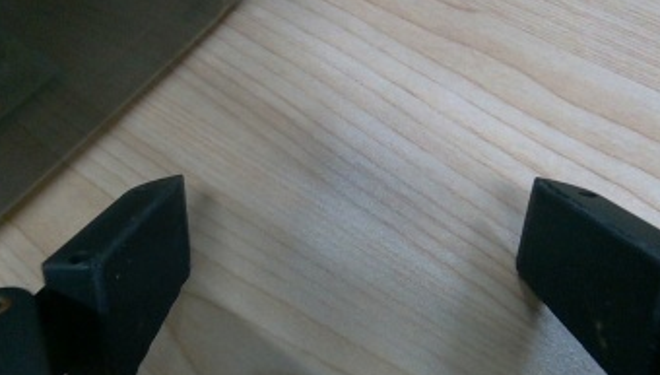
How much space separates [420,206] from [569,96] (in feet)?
0.199

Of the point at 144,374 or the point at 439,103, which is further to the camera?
the point at 439,103

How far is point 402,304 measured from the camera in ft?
0.322

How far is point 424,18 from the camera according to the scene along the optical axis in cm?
14.1

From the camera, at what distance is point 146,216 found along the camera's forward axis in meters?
0.071

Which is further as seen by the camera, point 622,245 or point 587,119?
point 587,119

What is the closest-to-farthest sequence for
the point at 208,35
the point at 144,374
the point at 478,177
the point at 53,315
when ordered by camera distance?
the point at 53,315 < the point at 144,374 < the point at 478,177 < the point at 208,35

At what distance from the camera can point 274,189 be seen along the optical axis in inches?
4.34

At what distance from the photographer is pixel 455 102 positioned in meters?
0.125

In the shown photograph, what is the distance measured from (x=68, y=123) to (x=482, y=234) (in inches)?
4.24

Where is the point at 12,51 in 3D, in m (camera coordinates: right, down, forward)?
(-0.064, -0.027, 0.081)

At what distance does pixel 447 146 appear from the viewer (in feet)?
0.387

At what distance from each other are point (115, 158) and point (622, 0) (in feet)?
0.566

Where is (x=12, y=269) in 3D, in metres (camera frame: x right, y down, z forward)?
(-0.076, 0.020, 0.098)

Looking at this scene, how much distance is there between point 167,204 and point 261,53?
71 millimetres

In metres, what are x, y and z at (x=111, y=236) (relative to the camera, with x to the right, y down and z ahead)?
(-0.034, 0.008, 0.064)

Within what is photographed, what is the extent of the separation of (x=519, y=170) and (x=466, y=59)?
4.0cm

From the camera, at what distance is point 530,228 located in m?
0.087

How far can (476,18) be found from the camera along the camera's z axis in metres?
0.142

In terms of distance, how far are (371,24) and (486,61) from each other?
3.8 cm

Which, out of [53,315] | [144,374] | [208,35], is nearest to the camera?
[53,315]

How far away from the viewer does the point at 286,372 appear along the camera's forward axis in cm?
9.0

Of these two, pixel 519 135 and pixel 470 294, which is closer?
pixel 470 294
